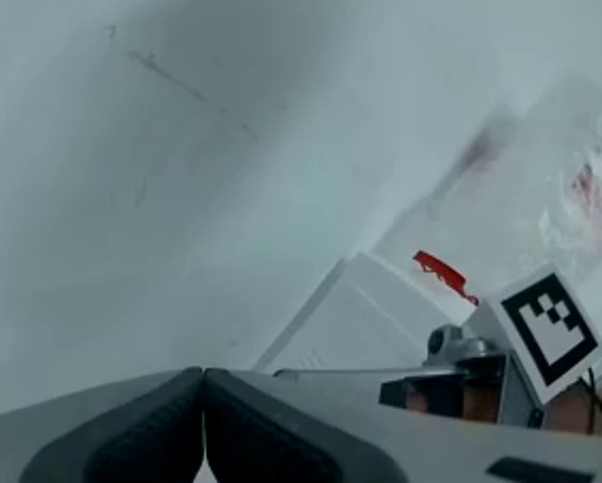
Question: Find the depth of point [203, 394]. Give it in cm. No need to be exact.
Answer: 10 cm.

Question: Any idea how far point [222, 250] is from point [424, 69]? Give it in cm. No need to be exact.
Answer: 43 cm.

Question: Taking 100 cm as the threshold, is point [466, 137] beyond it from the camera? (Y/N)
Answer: N.

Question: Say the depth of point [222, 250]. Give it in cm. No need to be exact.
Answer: 45 cm.

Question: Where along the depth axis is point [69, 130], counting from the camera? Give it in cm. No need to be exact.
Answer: 28 cm.

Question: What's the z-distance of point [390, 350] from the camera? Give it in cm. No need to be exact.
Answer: 46 cm.

